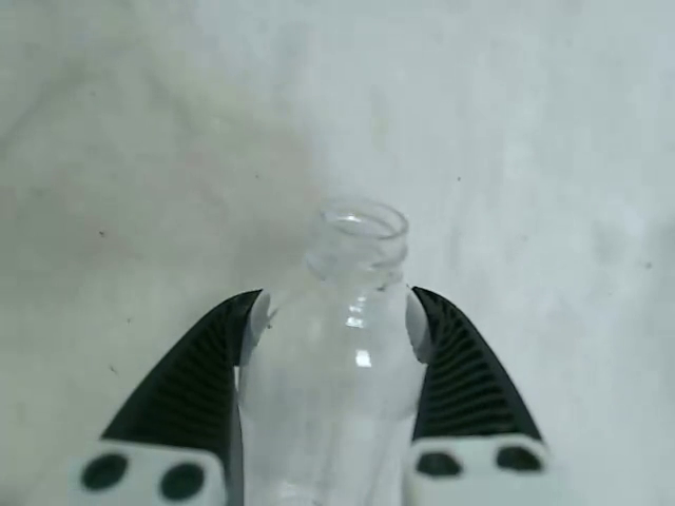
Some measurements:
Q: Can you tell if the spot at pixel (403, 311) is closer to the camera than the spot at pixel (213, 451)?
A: No
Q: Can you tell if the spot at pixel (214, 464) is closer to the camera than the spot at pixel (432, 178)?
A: Yes
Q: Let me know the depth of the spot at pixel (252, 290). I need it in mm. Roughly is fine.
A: Approximately 133 mm
